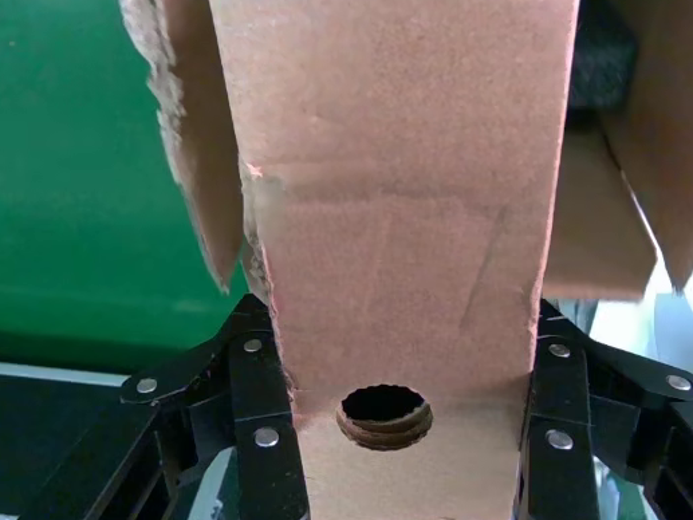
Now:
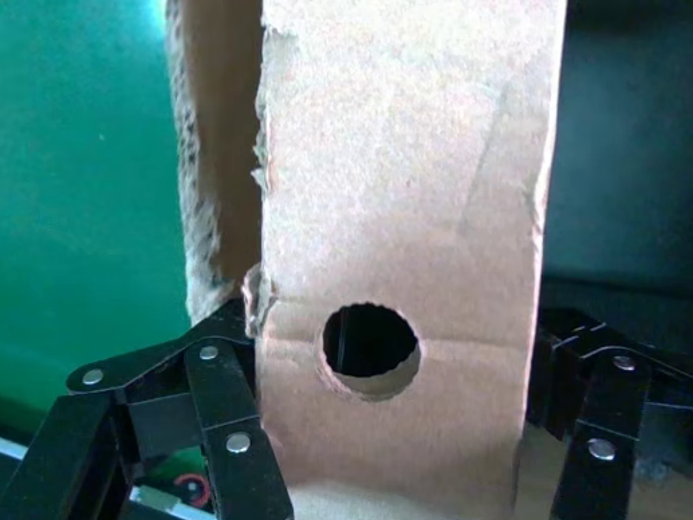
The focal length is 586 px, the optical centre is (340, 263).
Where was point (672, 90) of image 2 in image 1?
out of view
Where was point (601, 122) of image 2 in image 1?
out of view
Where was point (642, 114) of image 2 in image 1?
out of view
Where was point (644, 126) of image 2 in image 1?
out of view
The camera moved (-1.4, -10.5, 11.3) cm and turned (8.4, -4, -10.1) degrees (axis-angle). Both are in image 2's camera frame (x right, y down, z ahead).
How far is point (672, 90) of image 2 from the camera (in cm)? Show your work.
Match in image 1: out of view, so can't triangulate
Depth by eye ≈ 33.2 cm
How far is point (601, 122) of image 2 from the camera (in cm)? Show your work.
Match in image 1: out of view, so can't triangulate
Depth by eye ≈ 35.2 cm
